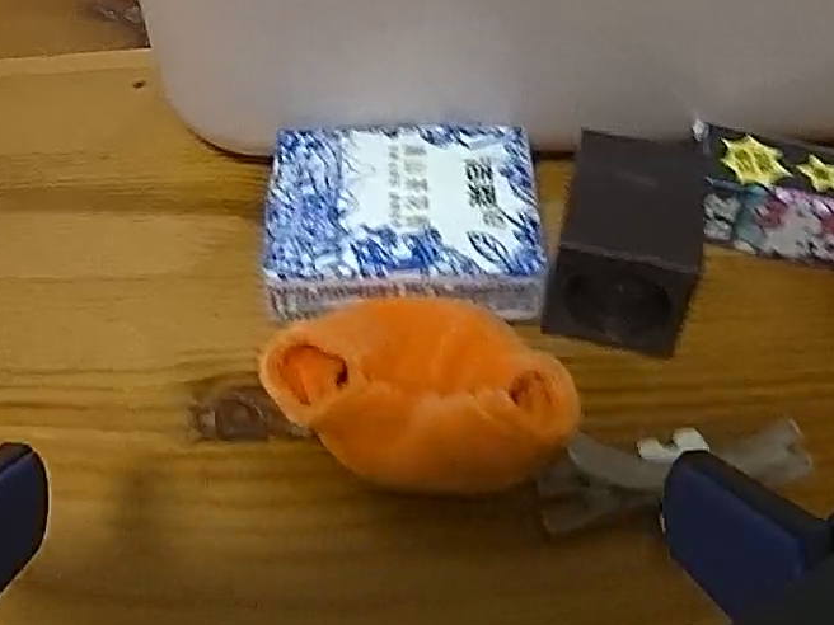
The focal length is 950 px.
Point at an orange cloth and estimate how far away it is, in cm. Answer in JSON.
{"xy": [417, 389], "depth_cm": 18.7}
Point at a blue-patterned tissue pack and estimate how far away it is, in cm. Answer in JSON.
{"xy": [417, 206], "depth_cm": 22.0}
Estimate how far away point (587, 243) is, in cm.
19.9
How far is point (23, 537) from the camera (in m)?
0.129
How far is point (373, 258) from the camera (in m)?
0.212
